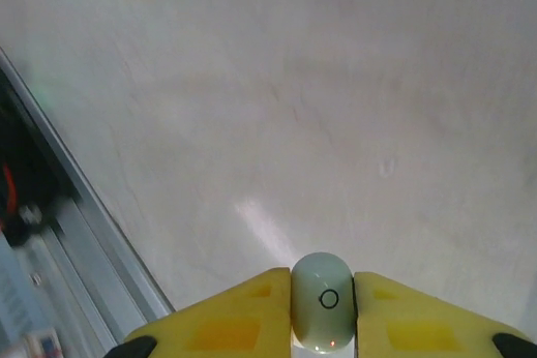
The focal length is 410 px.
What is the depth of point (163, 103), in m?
0.296
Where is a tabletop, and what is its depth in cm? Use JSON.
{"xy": [404, 97], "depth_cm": 23.4}
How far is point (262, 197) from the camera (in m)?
0.256
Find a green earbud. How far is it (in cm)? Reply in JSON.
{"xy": [323, 289], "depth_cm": 8.6}
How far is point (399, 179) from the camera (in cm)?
22.8
